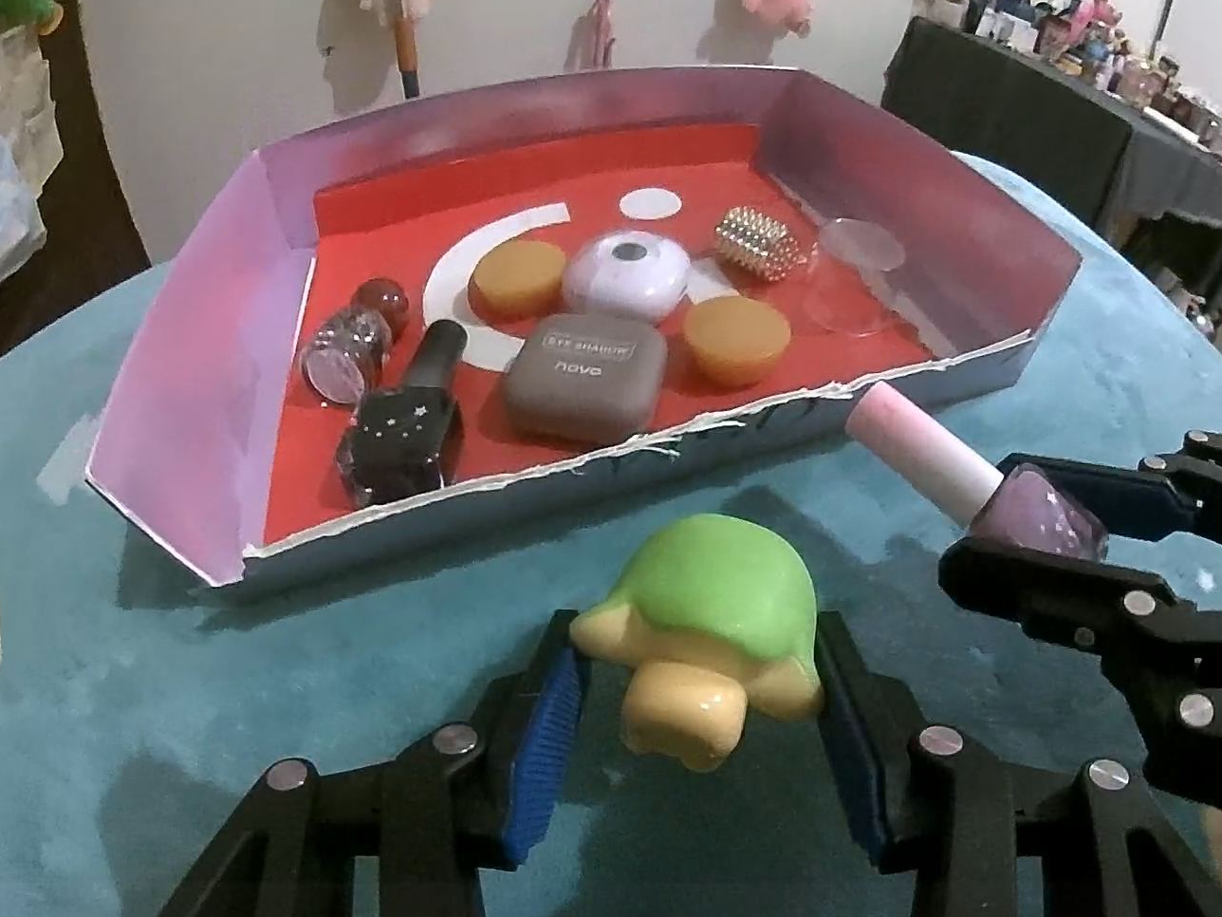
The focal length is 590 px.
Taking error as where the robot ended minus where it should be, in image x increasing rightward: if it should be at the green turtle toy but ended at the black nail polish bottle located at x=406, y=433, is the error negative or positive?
negative
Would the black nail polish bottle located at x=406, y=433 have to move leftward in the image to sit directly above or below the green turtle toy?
no
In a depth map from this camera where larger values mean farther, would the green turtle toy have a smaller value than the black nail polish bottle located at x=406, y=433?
yes
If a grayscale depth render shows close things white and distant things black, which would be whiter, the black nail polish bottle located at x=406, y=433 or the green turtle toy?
the green turtle toy
